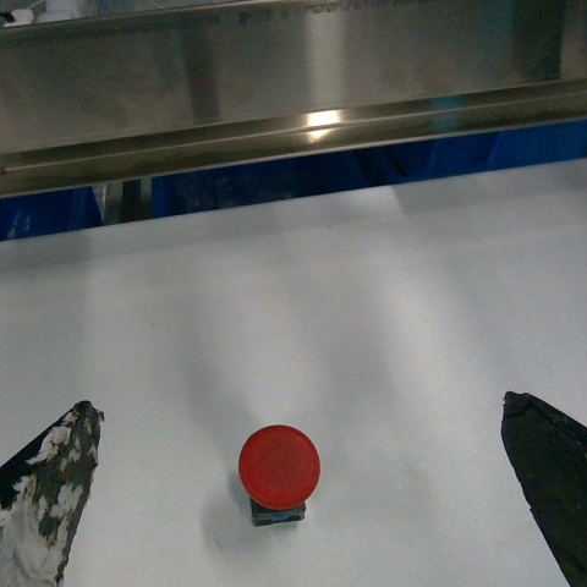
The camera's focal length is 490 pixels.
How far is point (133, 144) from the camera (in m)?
0.334
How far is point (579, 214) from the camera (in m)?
0.410
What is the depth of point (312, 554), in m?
0.271
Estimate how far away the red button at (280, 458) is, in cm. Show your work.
True size ≈ 3.8 cm
Edges: (280, 424), (280, 510)
Size in the image = 510 − 424 = 86 px
Depth = focal length × true size ÷ size in the image = 490 × 3.8 ÷ 86 = 21.7 cm
